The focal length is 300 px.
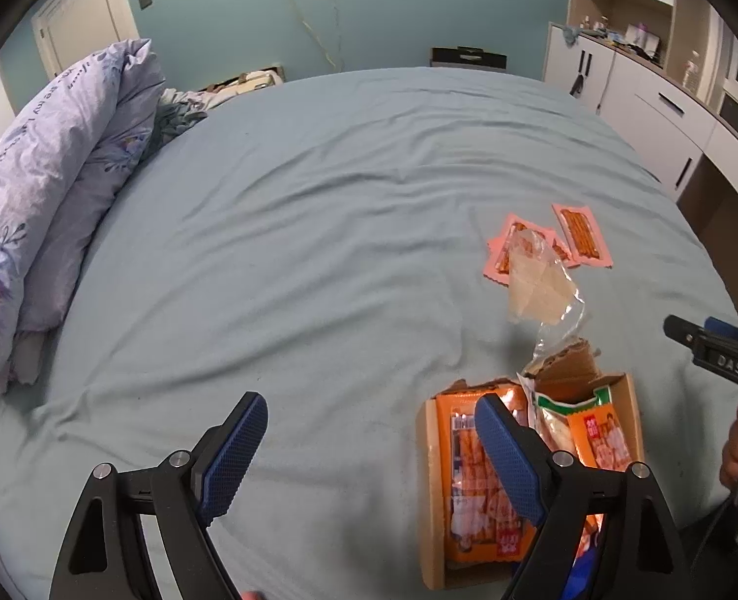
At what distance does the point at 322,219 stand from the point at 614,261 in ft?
1.241

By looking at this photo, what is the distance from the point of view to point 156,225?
0.400m

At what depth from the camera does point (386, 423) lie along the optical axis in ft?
0.758

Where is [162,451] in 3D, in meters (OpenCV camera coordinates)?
(-0.200, 0.144, 0.216)

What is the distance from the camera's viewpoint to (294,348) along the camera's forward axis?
270mm

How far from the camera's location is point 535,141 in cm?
44.3

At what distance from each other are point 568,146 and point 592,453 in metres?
0.557

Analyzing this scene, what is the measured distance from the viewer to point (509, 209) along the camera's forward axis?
0.348 m

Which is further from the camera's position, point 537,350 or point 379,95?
point 379,95

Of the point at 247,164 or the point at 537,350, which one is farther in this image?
the point at 247,164

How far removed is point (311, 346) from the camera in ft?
0.886

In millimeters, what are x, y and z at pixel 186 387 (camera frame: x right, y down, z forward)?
(-182, 85, 253)

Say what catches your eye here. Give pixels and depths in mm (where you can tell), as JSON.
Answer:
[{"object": "orange sausage pack", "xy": [468, 474], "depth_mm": 147}, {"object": "torn cardboard box", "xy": [432, 498], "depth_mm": 145}, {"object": "smaller orange pack", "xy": [604, 442], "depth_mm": 139}, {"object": "lilac duvet", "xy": [56, 184]}, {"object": "clear plastic bag", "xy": [538, 283]}]

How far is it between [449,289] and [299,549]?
27.2 cm

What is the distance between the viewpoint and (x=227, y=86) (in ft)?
3.695

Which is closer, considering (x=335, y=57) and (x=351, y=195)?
(x=351, y=195)

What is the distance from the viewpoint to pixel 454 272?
0.302 meters

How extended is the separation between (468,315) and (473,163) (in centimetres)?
26.3
